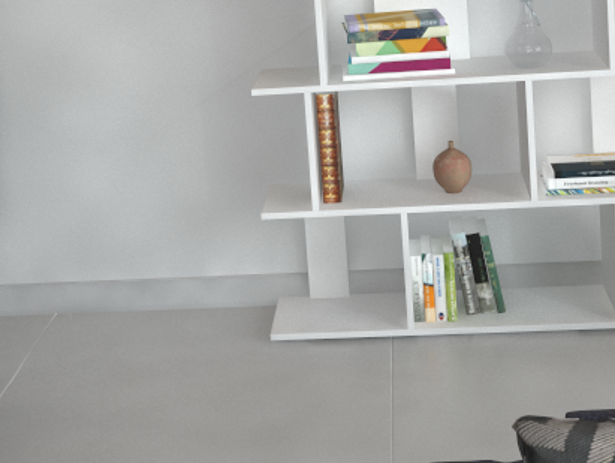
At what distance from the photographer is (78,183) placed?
4.13 meters

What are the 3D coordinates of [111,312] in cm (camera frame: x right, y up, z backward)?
(-62, -25, -424)

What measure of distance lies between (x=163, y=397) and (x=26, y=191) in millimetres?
919

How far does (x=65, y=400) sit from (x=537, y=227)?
58.5 inches

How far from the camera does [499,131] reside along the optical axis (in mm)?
3995

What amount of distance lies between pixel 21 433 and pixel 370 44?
1.37 m

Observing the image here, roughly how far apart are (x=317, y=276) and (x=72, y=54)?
1.01 m

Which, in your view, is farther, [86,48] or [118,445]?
[86,48]

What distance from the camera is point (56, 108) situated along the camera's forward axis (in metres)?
4.06

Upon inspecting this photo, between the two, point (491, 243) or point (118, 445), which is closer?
point (118, 445)

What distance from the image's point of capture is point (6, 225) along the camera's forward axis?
419 centimetres

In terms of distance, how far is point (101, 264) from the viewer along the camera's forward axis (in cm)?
420

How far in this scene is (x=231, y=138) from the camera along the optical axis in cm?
405

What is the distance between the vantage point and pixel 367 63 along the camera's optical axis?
12.1 feet

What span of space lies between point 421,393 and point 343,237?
27.7 inches

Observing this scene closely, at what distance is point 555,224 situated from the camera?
407cm

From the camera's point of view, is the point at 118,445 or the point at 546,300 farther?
the point at 546,300

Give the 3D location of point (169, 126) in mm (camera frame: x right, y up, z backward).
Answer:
(-422, 318, -4056)

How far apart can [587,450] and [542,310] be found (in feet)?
7.24

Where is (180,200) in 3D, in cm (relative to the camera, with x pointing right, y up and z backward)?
(-39, 10, -413)

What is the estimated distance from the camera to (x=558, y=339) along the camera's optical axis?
3.81m
